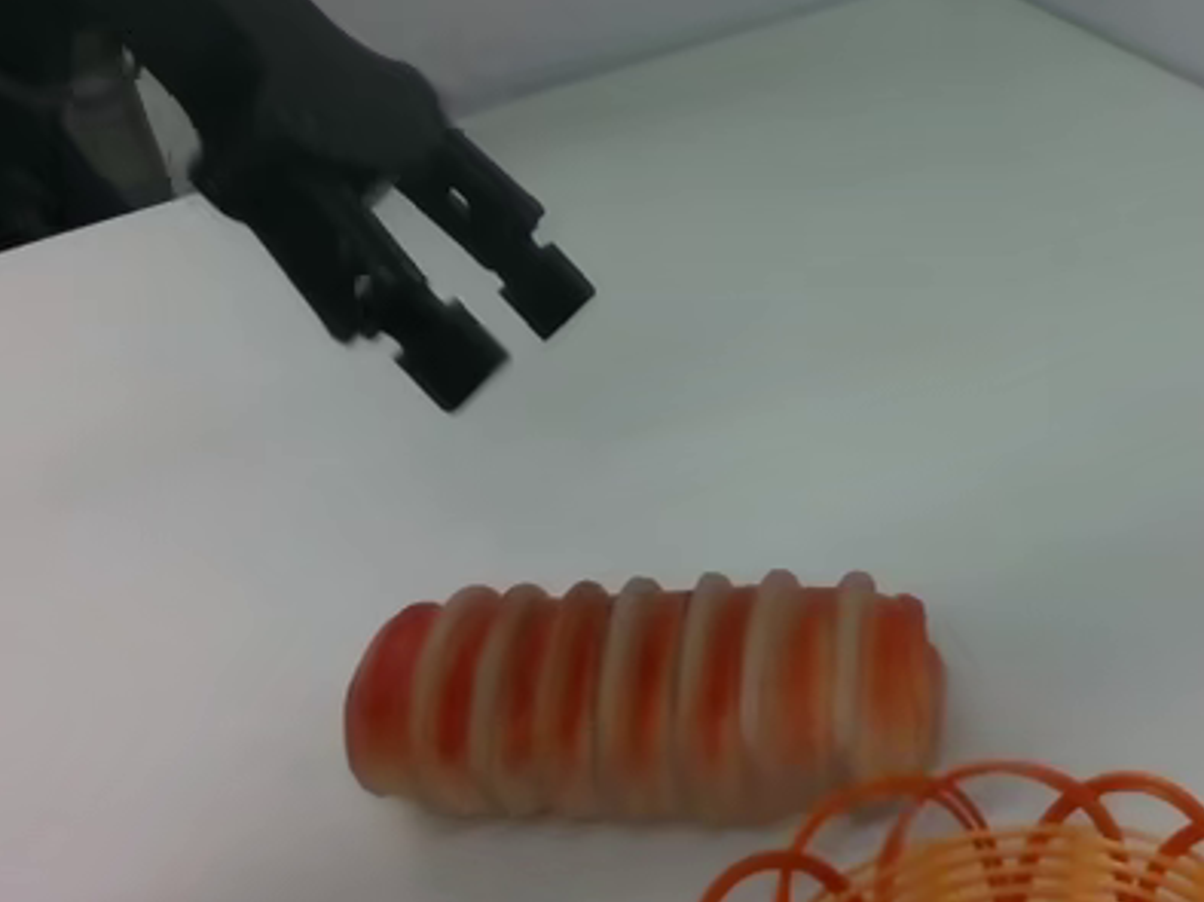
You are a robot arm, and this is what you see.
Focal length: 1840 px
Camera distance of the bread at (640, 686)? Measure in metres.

about 0.432 metres

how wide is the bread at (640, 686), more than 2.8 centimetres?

yes

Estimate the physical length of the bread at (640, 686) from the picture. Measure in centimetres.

about 14.5 centimetres

